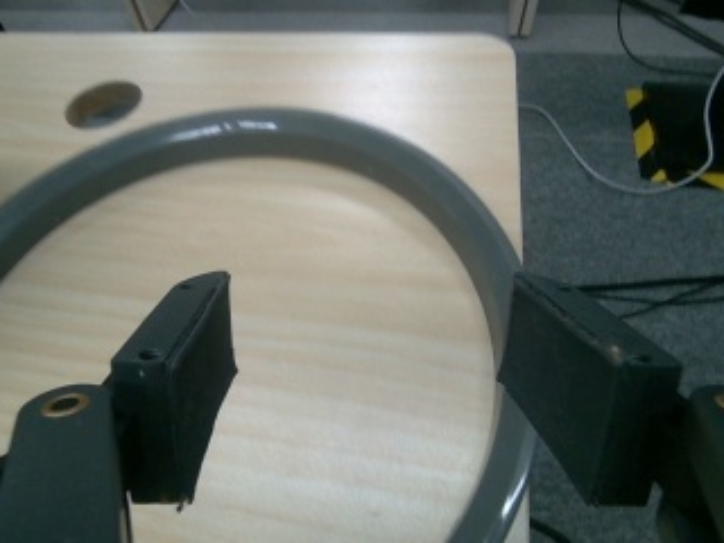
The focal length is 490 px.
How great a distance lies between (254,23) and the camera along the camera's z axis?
62.25 inches

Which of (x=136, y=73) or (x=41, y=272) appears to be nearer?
(x=41, y=272)

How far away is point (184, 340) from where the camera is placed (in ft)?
0.241

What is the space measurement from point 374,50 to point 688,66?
1.387 metres

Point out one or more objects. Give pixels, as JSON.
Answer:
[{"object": "ring", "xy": [297, 125]}]

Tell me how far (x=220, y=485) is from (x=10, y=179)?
220 mm

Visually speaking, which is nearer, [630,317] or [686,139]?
[630,317]

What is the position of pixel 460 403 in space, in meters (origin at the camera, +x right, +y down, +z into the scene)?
(0.035, 0.048, 0.181)

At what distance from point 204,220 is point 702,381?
922mm

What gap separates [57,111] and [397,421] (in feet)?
0.939

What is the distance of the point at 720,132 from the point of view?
3.853ft

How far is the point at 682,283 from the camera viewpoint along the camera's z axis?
0.969 meters

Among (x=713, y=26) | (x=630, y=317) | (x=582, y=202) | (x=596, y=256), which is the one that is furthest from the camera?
(x=713, y=26)

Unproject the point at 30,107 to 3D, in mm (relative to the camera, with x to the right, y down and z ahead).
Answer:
(-217, -108, 304)

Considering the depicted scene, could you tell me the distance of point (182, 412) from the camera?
71mm

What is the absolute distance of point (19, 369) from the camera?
0.195m

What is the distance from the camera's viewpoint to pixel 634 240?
1029 mm

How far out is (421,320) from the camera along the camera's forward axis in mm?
202
